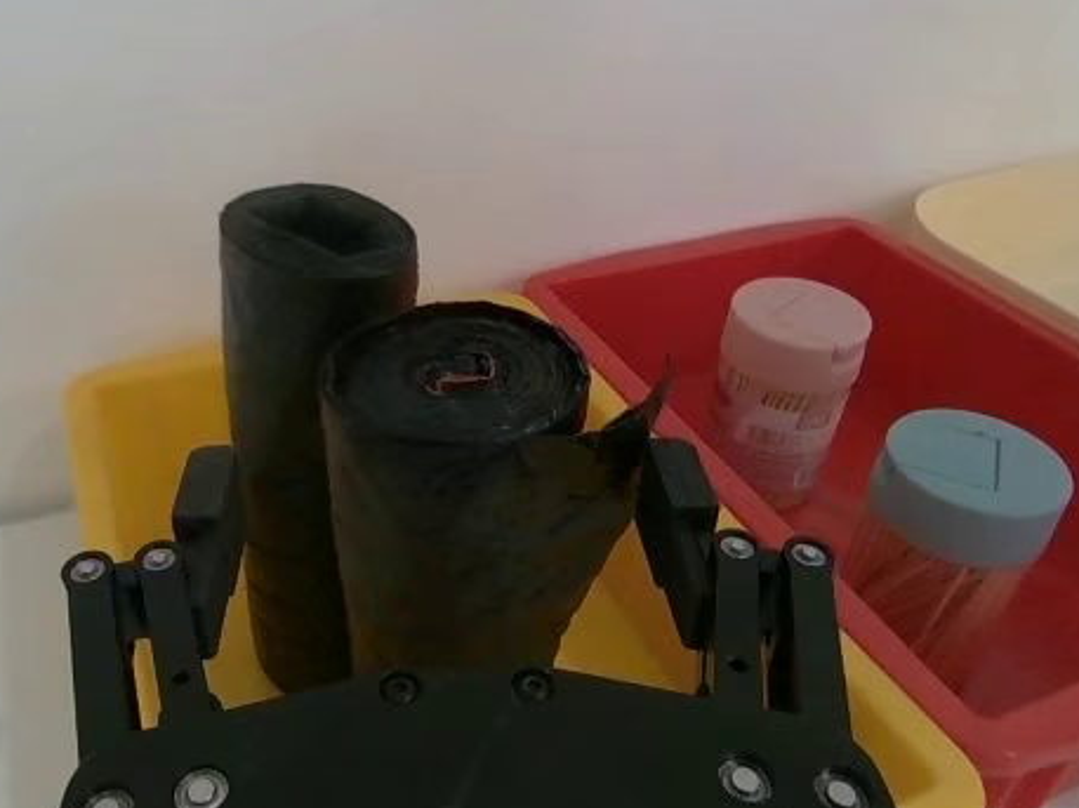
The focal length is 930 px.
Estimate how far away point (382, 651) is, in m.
0.191
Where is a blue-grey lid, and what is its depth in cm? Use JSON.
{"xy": [969, 486], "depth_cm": 26.8}
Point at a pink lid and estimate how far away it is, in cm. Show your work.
Location: (797, 333)
Edge pixels: (728, 314), (863, 353)
Apparent span = √((863 − 728)² + (353 − 314)²) = 141 px
True span ≈ 5.0 cm
Depth = focal length × true span / apparent span = 930 × 5.0 / 141 = 33.0 cm
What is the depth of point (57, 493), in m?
0.365
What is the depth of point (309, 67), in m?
0.311
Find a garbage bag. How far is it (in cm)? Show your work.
Location: (481, 514)
Edge pixels: (330, 490), (636, 480)
Apparent span = √((636 − 330)² + (490 − 480)²) = 306 px
True span ≈ 5.6 cm
Depth = focal length × true span / apparent span = 930 × 5.6 / 306 = 17.0 cm
